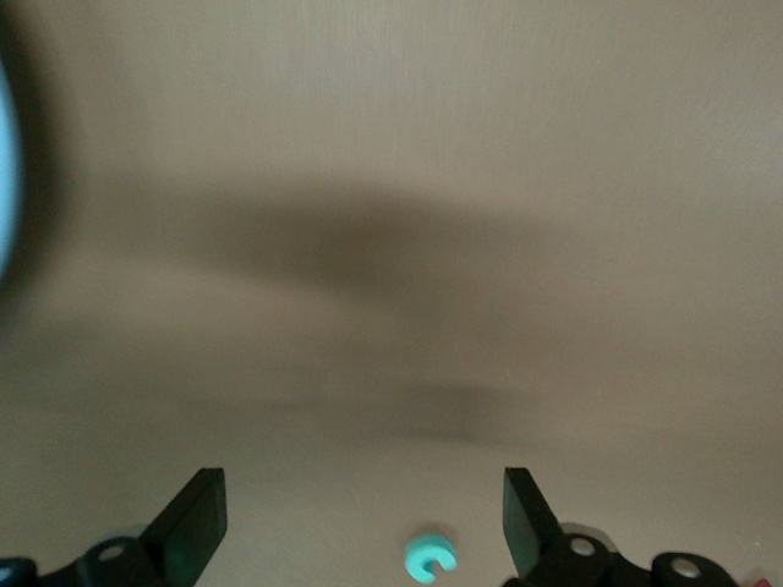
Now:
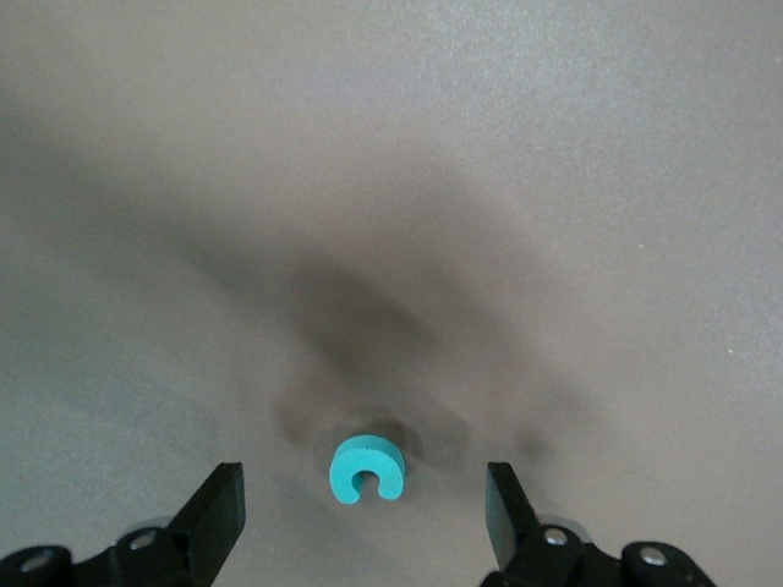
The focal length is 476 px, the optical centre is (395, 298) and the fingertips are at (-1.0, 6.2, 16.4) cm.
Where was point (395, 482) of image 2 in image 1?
[451, 563]
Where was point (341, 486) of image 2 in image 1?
[417, 571]
